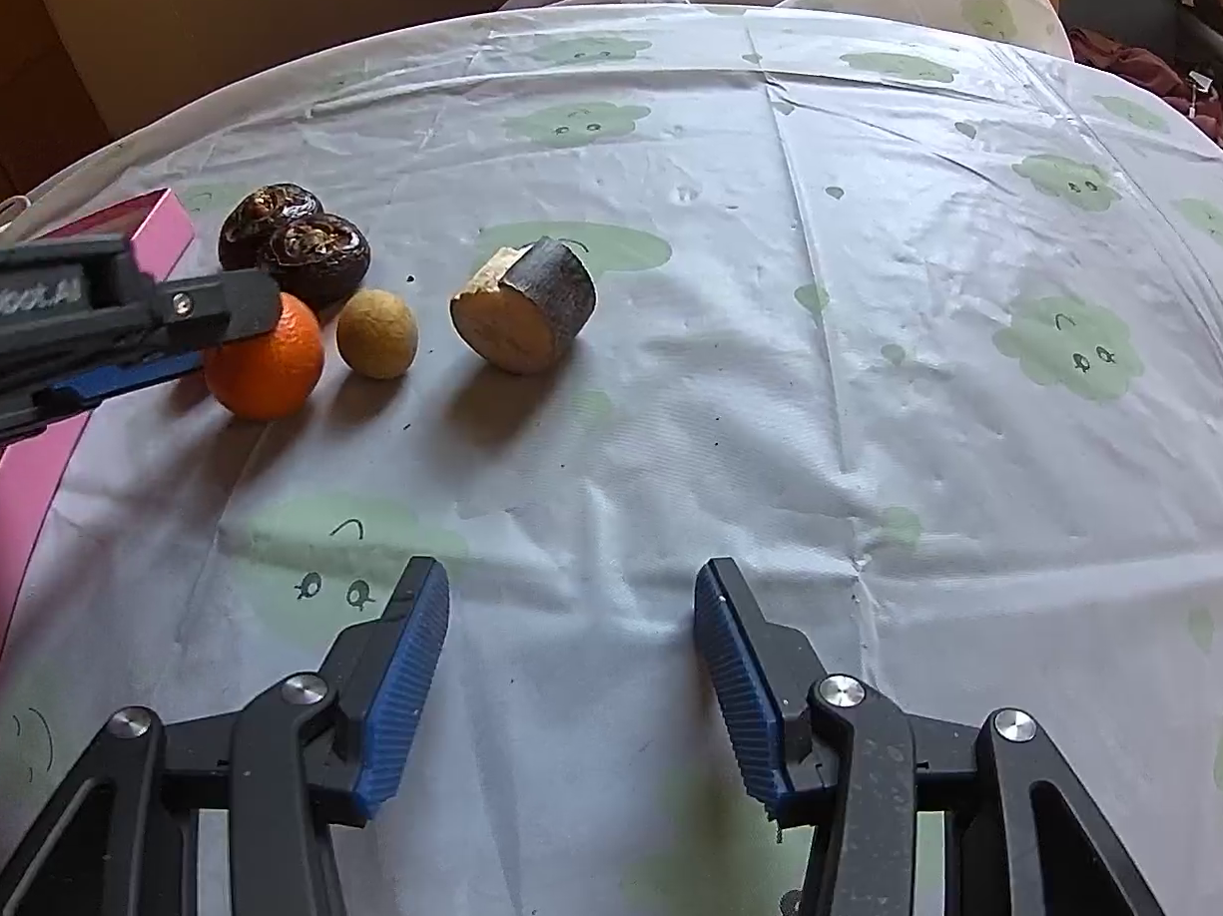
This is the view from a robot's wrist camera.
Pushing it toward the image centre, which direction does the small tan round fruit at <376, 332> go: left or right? right
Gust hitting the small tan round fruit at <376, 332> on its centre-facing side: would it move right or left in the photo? left
